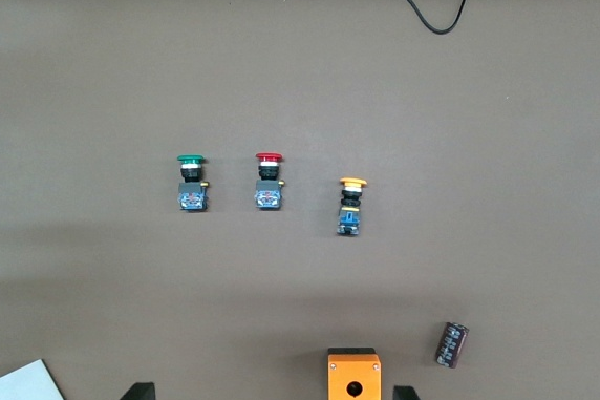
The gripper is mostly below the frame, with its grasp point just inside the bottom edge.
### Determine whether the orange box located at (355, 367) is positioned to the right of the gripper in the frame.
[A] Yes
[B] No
A

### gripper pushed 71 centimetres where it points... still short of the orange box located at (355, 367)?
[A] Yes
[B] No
B

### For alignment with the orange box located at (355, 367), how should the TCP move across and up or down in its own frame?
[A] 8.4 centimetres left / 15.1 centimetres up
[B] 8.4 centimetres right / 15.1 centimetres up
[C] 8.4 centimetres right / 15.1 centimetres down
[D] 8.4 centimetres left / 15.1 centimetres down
C

